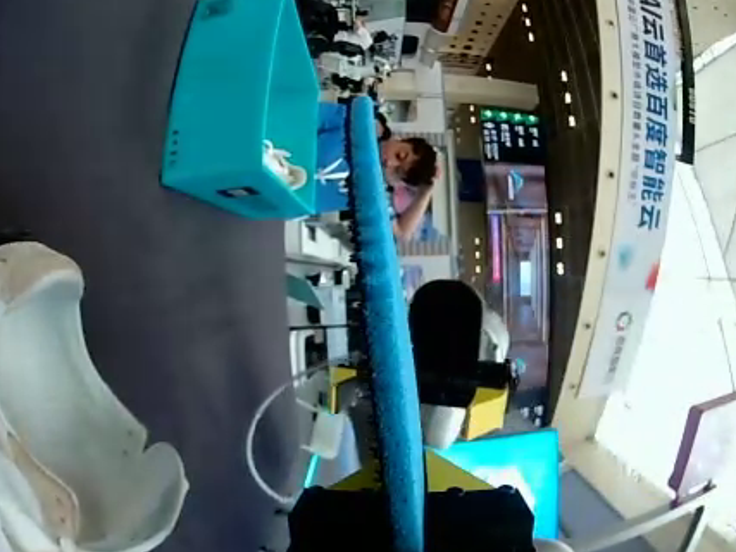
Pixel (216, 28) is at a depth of 38.4 cm.
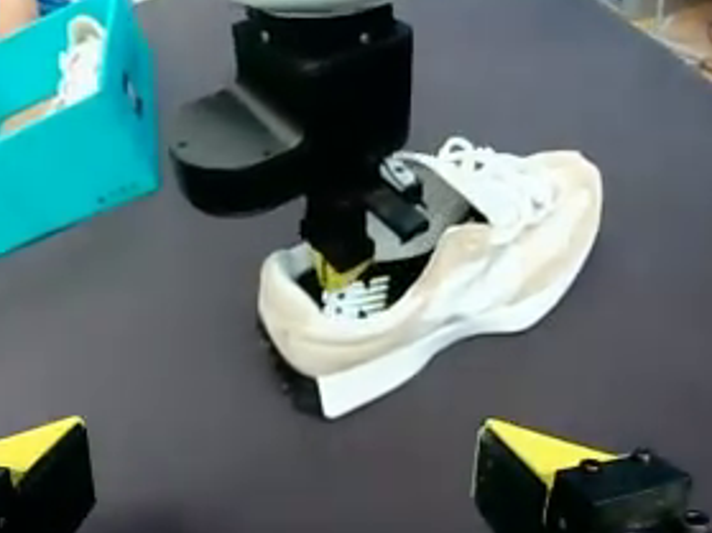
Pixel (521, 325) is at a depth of 37.9 cm.
